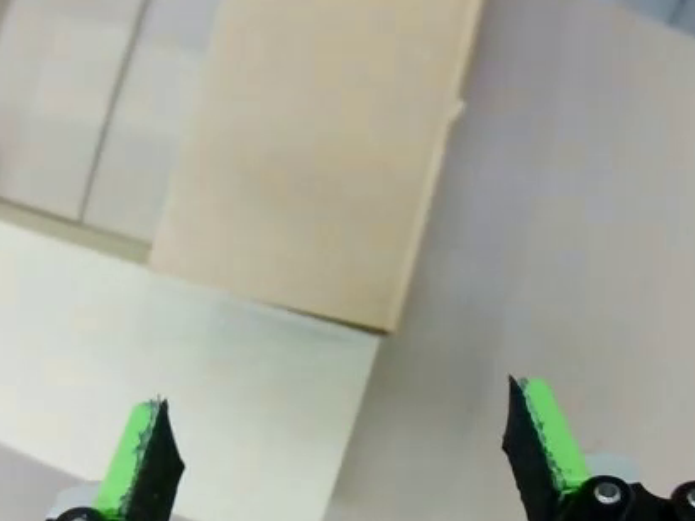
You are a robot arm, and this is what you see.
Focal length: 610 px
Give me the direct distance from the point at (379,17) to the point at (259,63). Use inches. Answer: 2.5
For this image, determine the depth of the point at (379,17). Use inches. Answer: 11.0
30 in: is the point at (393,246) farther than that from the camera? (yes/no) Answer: no
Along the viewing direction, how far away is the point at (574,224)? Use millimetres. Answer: 397
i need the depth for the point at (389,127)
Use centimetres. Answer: 28.8
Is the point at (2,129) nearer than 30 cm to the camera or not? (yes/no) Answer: no
